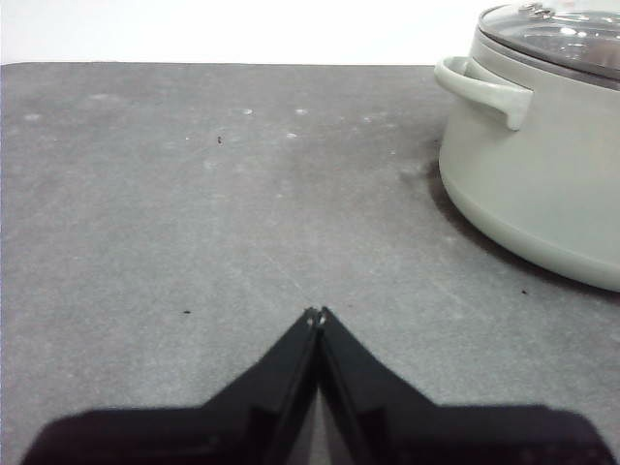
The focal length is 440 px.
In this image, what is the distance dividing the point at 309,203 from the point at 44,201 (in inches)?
8.44

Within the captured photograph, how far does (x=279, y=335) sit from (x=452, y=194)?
17.9 centimetres

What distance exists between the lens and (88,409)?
8.54 inches

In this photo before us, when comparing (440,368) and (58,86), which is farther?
(58,86)

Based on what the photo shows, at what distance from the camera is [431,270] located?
1.011 ft

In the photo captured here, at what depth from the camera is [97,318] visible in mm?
262

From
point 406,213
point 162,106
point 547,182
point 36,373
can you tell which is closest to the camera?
point 36,373

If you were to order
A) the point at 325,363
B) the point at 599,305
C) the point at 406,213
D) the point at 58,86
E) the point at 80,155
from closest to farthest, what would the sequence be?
the point at 325,363, the point at 599,305, the point at 406,213, the point at 80,155, the point at 58,86

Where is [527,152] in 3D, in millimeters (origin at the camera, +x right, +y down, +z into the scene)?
(126, -48, 264)

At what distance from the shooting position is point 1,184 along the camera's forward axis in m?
0.38

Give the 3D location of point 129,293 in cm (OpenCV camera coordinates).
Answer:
(-11.9, 3.8, 28.0)

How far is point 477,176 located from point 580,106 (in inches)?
3.24

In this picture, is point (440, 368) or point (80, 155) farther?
point (80, 155)

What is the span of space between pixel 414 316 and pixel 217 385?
12.4 cm

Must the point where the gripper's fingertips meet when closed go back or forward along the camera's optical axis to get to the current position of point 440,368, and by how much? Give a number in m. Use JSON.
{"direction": "forward", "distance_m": 0.111}

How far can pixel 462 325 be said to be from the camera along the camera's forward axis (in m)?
0.27

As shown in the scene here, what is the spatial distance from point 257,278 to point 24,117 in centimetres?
37.7

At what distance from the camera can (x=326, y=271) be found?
30.3 centimetres

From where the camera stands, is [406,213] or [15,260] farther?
[406,213]

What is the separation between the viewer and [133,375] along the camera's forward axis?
233mm

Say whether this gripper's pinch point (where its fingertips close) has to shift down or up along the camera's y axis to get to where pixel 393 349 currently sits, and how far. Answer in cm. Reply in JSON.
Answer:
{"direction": "down", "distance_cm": 4.0}

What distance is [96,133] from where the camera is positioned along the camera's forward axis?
1.517ft

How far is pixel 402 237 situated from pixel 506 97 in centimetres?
12.5

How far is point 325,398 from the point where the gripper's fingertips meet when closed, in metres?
0.03

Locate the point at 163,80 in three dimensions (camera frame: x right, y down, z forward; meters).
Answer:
(-0.210, -0.208, 0.602)

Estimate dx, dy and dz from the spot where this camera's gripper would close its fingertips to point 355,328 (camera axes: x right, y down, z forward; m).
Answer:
(0.023, 0.031, 0.131)

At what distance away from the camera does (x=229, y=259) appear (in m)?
0.31
